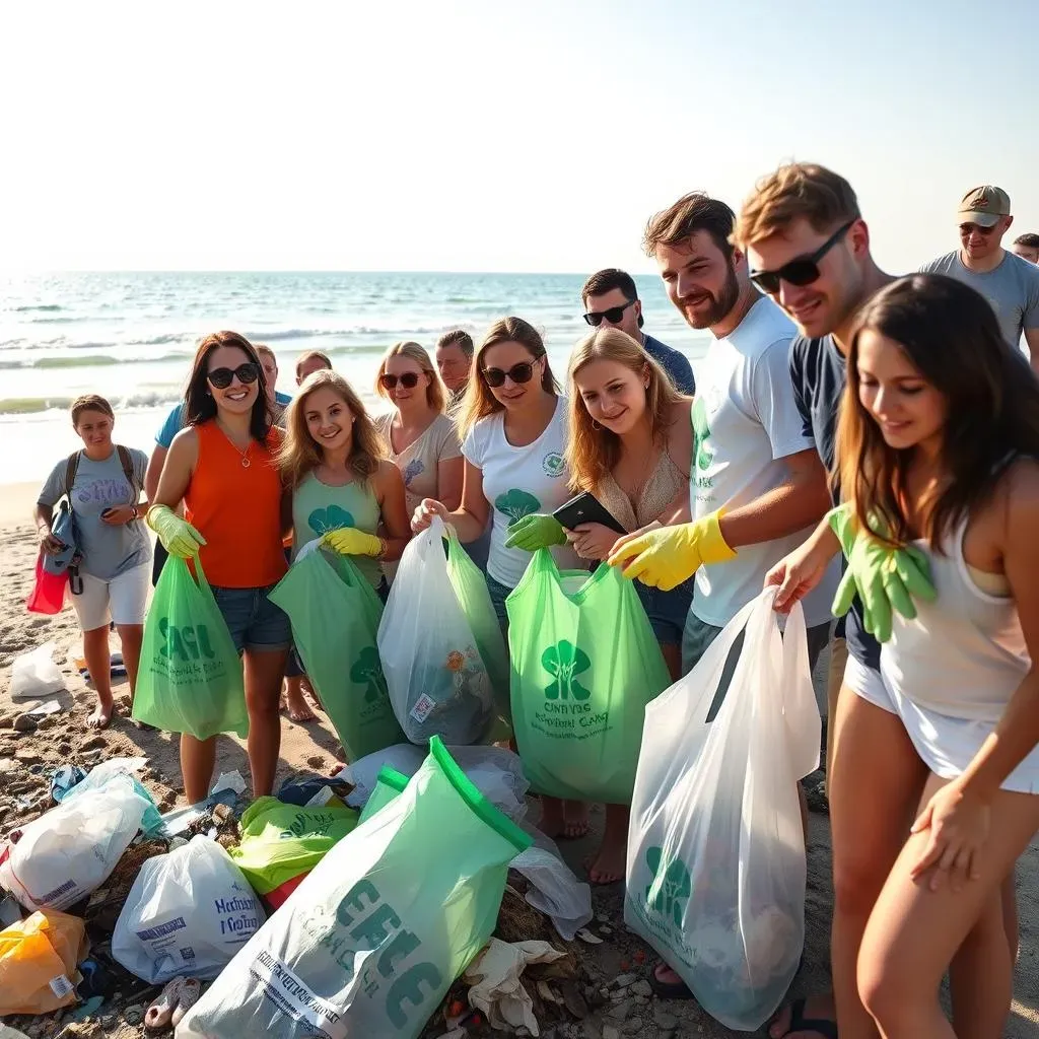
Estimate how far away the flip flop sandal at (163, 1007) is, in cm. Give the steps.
Opposite edges: (173, 979), (156, 1031)
Physical span ≈ 12.8 cm
Span in the image = sqrt((173 - 156)^2 + (1031 - 979)^2) = 55 px
Focal length ≈ 930 px
Distance from the camera = focal length * physical span / span in the image = 930 * 12.8 / 55 = 216.4 cm
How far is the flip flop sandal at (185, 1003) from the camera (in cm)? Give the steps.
Opposite edges: (186, 978), (176, 1026)
Physical span ≈ 11.6 cm
Span in the image = sqrt((186 - 176)^2 + (1026 - 978)^2) = 49 px
Distance from the camera = focal length * physical span / span in the image = 930 * 11.6 / 49 = 220.2 cm
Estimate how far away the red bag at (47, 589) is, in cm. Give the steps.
Opposite edges: (42, 557), (29, 611)
Physical span ≈ 23.8 cm
Span in the image = sqrt((42 - 29)^2 + (611 - 557)^2) = 56 px
Distance from the camera = focal length * physical span / span in the image = 930 * 23.8 / 56 = 395.2 cm
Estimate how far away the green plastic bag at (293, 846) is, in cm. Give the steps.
Opposite edges: (253, 888), (341, 802)
Physical span ≈ 34.2 cm
Span in the image = sqrt((341 - 253)^2 + (888 - 802)^2) = 123 px
Distance from the camera = focal length * physical span / span in the image = 930 * 34.2 / 123 = 258.6 cm
